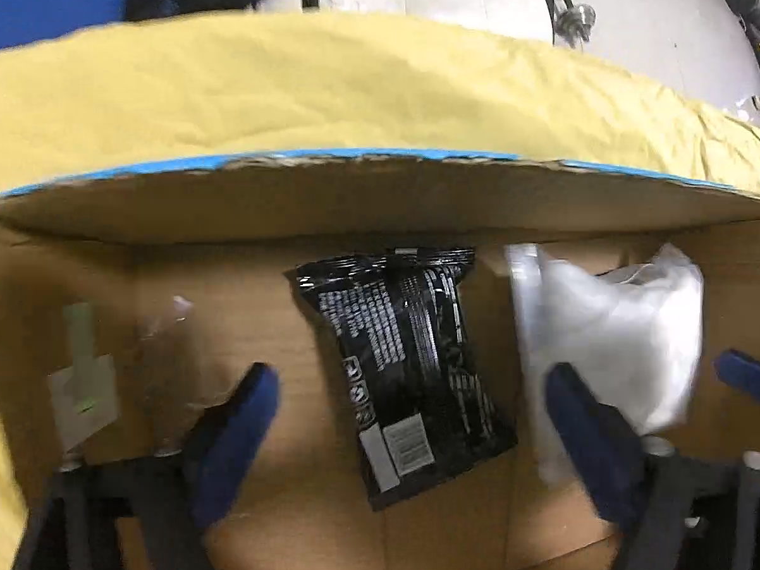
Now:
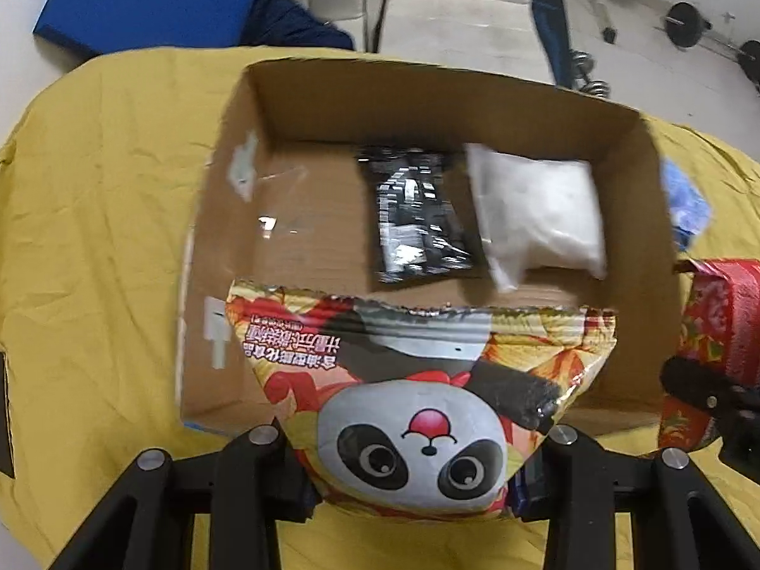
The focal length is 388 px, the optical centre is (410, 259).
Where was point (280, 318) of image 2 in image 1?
moved
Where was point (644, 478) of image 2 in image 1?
on the gripper
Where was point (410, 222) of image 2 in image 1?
[409, 412]
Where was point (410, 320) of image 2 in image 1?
moved
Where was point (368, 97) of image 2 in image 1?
[297, 202]
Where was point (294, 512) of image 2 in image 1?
on the gripper
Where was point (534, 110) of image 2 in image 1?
[656, 202]
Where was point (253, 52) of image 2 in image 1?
[96, 42]
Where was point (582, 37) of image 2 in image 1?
out of view
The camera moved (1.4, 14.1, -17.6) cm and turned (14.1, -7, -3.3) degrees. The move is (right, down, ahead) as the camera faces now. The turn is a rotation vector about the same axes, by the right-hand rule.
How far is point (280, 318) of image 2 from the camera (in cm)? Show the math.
In image 1: it moved, so can't triangulate
Depth ≈ 7.0 cm
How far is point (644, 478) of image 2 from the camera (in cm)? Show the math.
In image 1: it moves with the camera, so can't triangulate
Depth ≈ 6.3 cm
